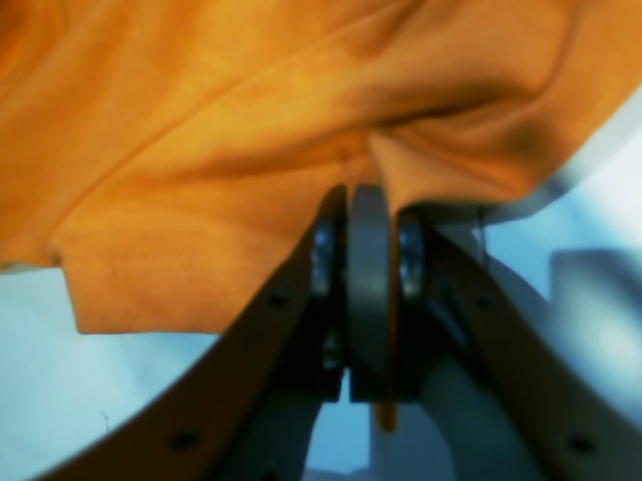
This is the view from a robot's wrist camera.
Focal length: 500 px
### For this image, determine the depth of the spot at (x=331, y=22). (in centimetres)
11.2 cm

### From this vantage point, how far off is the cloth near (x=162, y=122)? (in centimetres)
14.0 cm

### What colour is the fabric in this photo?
The fabric is orange.

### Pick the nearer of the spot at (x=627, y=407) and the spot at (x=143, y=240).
The spot at (x=627, y=407)

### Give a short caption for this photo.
Gripper over a crumpled orange cloth

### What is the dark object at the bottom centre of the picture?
It looks like the black gripper that the camera is mounted with.

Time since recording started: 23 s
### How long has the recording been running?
23 seconds

